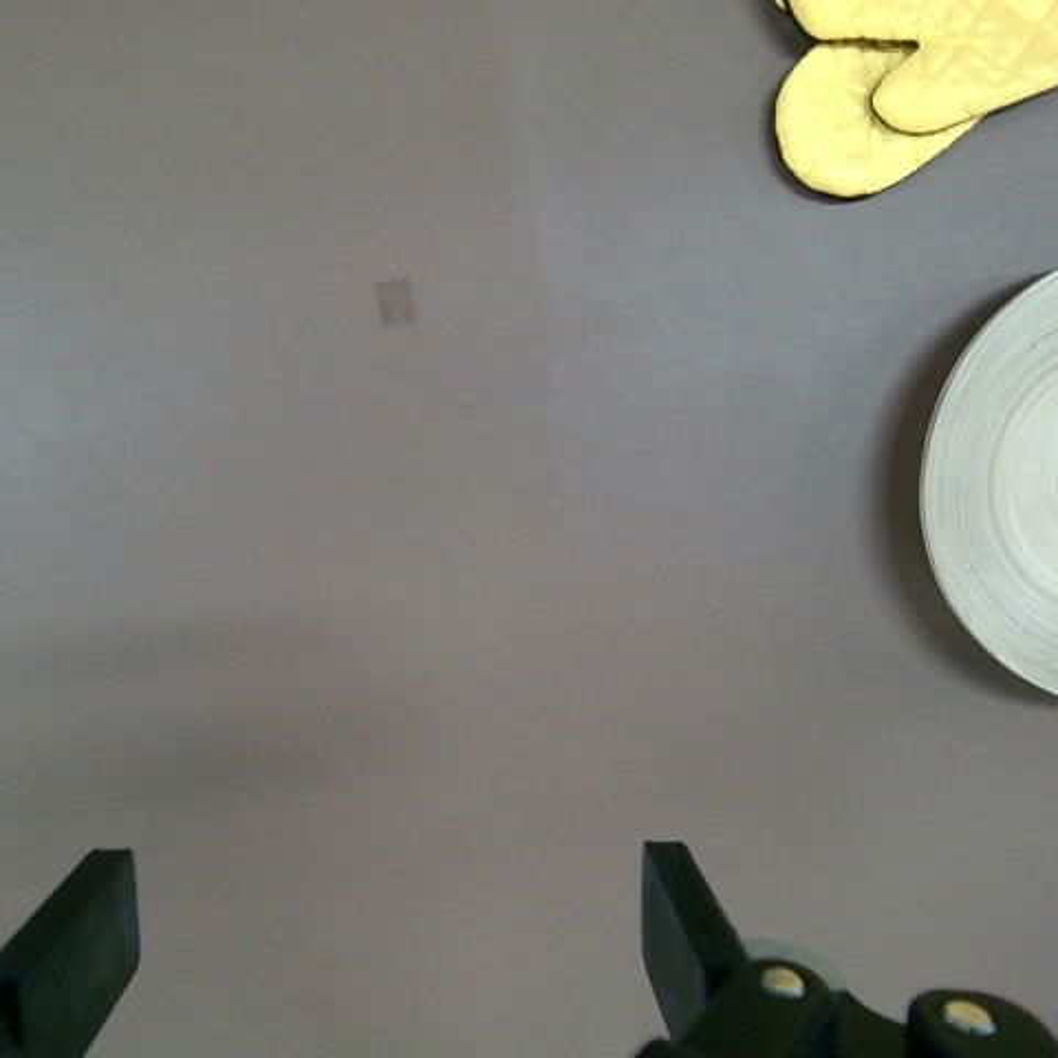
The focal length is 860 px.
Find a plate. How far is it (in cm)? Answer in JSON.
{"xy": [1037, 441], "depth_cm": 55.6}
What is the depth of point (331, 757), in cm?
60.4
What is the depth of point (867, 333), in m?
0.568
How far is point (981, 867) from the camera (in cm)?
60.5
